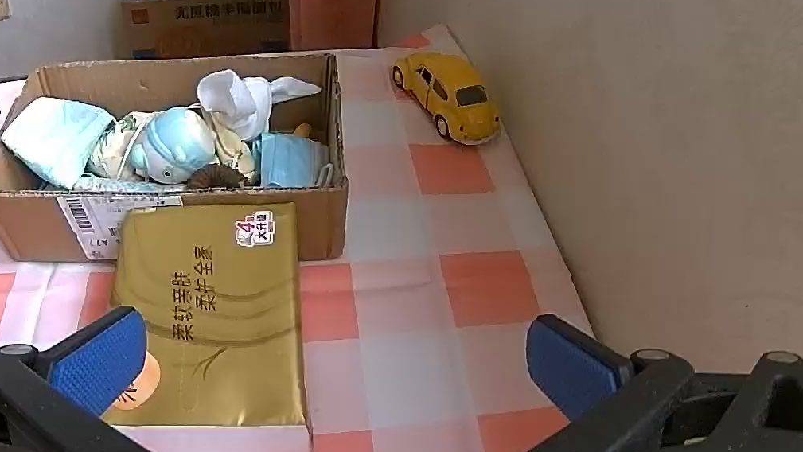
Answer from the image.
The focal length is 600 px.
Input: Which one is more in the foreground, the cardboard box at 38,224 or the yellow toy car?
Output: The cardboard box.
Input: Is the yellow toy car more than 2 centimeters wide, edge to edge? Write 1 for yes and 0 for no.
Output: 1
